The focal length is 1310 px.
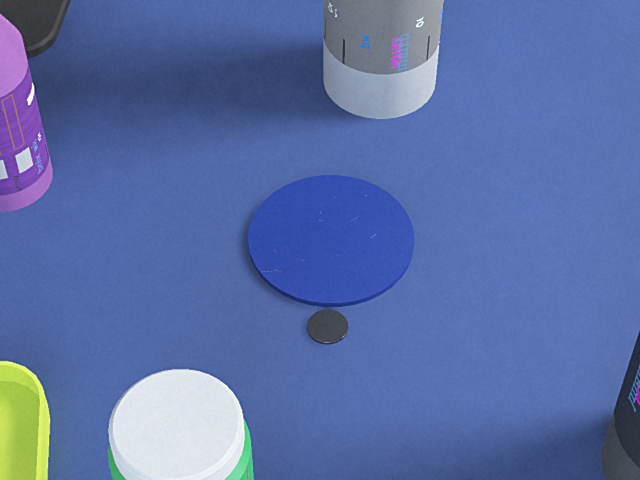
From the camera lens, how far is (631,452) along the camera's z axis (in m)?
0.655

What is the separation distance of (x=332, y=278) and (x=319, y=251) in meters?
0.022

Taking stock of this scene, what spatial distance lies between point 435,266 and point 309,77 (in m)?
0.180

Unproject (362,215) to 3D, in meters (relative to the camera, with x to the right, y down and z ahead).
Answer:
(0.026, -0.015, 0.808)

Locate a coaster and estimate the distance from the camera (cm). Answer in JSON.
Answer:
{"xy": [331, 241], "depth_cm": 79.5}

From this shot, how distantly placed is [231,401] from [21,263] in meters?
0.278

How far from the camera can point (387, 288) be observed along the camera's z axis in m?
0.775

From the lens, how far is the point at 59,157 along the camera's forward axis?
0.844 meters

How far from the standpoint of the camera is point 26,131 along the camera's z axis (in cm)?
77.9

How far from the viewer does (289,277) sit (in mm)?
777

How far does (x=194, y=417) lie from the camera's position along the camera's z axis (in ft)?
1.807

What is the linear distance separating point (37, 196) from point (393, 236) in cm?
22.3

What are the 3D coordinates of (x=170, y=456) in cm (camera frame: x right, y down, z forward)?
(-6.1, 8.9, 53.9)

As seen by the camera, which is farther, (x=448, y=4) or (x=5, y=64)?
(x=448, y=4)

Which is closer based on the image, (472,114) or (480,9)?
(472,114)

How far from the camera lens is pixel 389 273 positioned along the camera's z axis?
779 millimetres

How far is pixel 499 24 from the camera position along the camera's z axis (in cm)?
92.6

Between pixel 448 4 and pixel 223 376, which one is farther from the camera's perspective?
pixel 448 4
